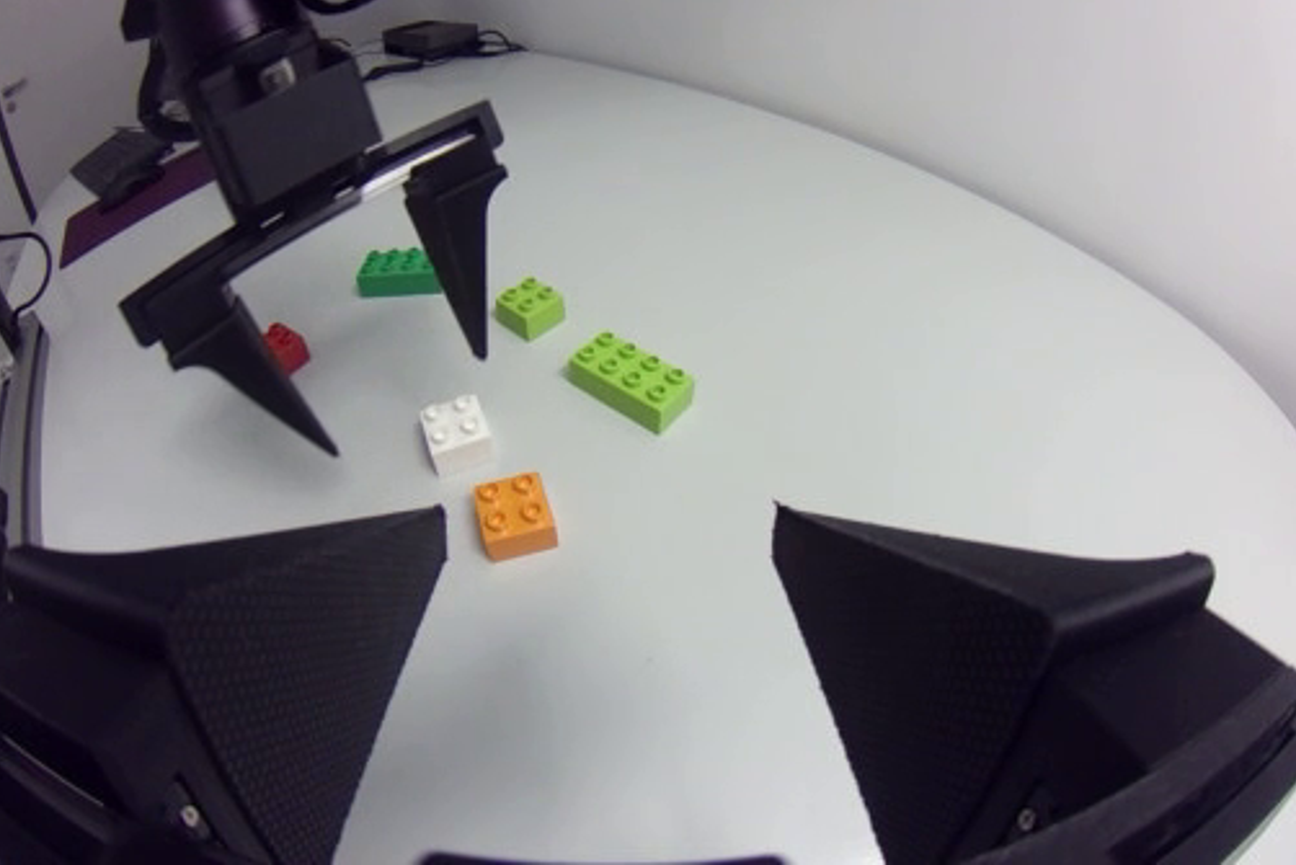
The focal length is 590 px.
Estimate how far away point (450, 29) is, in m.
0.985
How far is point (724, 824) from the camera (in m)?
0.164
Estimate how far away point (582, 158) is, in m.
0.576
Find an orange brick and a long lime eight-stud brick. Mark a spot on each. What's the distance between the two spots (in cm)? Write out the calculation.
Orange brick: pixel (512, 504), depth: about 25.1 cm
Long lime eight-stud brick: pixel (615, 370), depth: about 31.2 cm
Gap in the image plane: about 7.4 cm
Depth gap = 31.2 - 25.1 = 6.1 cm
Straight-line distance = sqrt(gap in the image plane^2 + depth gap^2) = sqrt(7.4^2 + 6.1^2) = 9.6 cm
